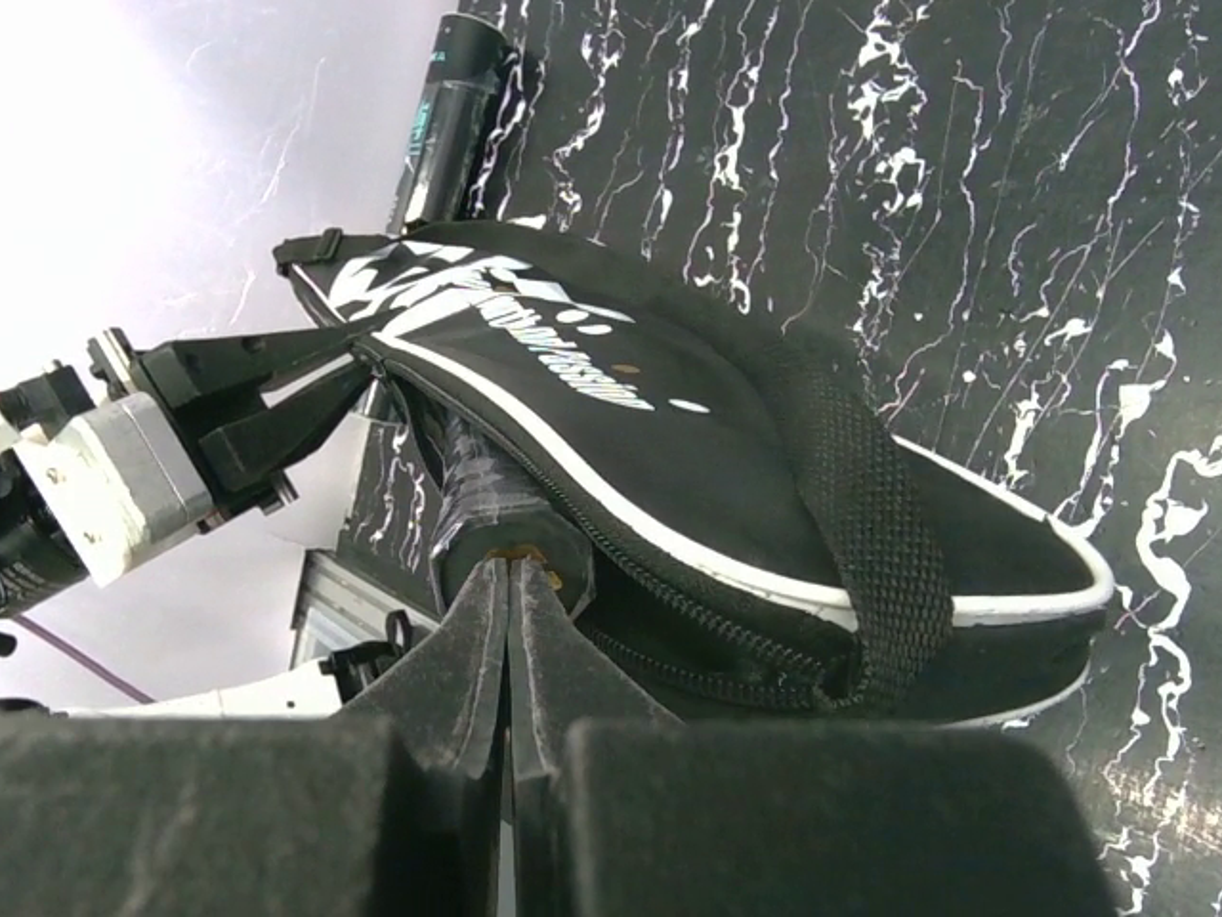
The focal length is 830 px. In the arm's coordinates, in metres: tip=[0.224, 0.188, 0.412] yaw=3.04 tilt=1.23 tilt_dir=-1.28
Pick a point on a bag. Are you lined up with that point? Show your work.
Bag: pixel (835, 581)
Where the gripper would land if it went straight down: (1086, 611)
Error right in the image ≈ 0.035 m, after correcting for the viewing angle (in raw pixels, the point is left of the landing spot)
Error up in the image ≈ 0.001 m
Image right, in the arm's axes = (cos(yaw), sin(yaw)) = (cos(3.04), sin(3.04)) = (-0.995, 0.101)
Image up, in the arm's axes = (-sin(yaw), cos(yaw)) = (-0.101, -0.995)
Move = error right × image right + error up × image up = 0.035 × (-0.995, 0.101) + 0.001 × (-0.101, -0.995) = (-0.035, 0.003) m
New position = tip + move = (0.224, 0.188) + (-0.035, 0.003) = (0.189, 0.191) m
Distance to move = √((-0.035)² + 0.003²) = 0.035 m
Lined up (within 0.02 m)? 0.035 ≥ 0.02, so no
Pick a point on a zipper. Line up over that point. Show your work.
Zipper: pixel (789, 660)
Where the gripper would land if it went straight down: (1086, 611)
Error right in the image ≈ 0.030 m, after correcting for the viewing angle (in raw pixels, the point is left of the landing spot)
Error up in the image ≈ -0.014 m
Image right, in the arm's axes = (cos(yaw), sin(yaw)) = (cos(3.04), sin(3.04)) = (-0.995, 0.101)
Image up, in the arm's axes = (-sin(yaw), cos(yaw)) = (-0.101, -0.995)
Move = error right × image right + error up × image up = 0.030 × (-0.995, 0.101) + (-0.014) × (-0.101, -0.995) = (-0.028, 0.017) m
New position = tip + move = (0.224, 0.188) + (-0.028, 0.017) = (0.196, 0.205) m
Distance to move = √((-0.028)² + 0.017²) = 0.033 m
Lined up already (within 0.02 m)? 0.033 ≥ 0.02, so no
